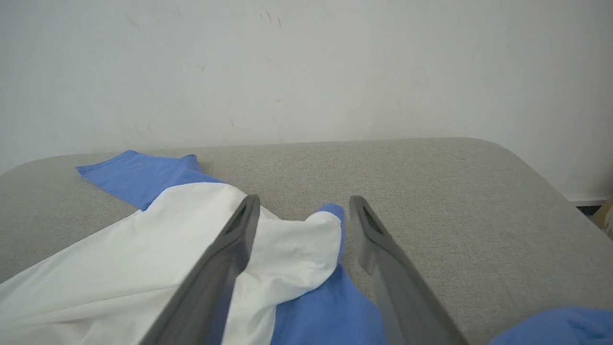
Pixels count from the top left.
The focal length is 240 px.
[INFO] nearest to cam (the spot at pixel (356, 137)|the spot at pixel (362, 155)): the spot at pixel (362, 155)
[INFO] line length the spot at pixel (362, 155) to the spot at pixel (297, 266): 25.2 centimeters
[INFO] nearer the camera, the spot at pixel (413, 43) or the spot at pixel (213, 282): the spot at pixel (213, 282)
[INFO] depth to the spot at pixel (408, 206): 29.4 centimeters
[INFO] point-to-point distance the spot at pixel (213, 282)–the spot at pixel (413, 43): 55.1 centimeters
